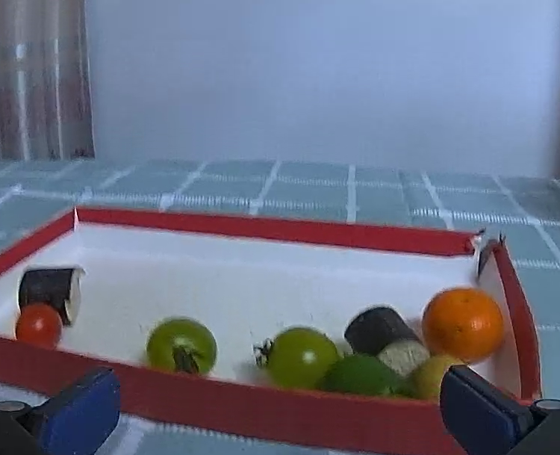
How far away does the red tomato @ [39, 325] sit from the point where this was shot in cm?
28.0 centimeters.
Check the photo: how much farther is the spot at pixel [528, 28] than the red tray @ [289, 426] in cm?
73.4 centimeters.
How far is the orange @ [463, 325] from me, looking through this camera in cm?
27.2 centimeters.
